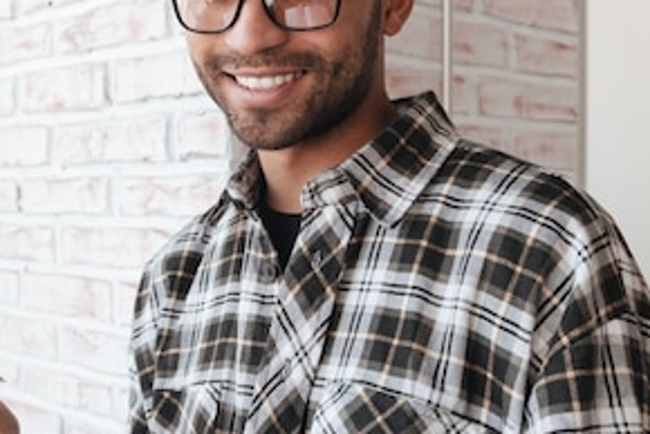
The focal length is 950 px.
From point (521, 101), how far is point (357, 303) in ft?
2.69

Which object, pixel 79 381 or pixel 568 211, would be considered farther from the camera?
pixel 79 381

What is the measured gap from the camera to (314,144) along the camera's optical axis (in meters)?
0.86

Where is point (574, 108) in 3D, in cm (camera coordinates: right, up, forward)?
(40, 18, 163)

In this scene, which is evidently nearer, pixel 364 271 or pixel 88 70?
pixel 364 271

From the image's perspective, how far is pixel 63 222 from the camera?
4.63 feet

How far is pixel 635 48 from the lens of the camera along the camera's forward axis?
225 centimetres

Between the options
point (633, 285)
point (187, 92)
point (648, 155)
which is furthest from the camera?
point (648, 155)

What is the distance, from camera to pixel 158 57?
1237 mm

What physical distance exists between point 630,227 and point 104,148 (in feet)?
4.58

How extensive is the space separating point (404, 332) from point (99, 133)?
0.71 meters

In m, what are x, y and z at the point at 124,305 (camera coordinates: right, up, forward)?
(-0.28, -0.12, 1.31)

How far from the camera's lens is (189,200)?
1.20 meters

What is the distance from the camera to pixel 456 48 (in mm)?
1421

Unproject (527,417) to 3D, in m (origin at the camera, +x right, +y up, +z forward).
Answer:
(0.15, -0.15, 0.72)

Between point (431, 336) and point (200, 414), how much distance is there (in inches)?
8.7

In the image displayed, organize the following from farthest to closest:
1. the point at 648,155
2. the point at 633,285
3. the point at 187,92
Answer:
the point at 648,155 > the point at 187,92 > the point at 633,285

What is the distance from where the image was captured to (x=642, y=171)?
88.8 inches

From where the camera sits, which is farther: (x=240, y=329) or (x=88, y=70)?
(x=88, y=70)

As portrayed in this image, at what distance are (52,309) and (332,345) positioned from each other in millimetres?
762

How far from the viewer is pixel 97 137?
1.34 m

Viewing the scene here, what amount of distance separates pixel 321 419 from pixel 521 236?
0.70 feet

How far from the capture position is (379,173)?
0.84 m
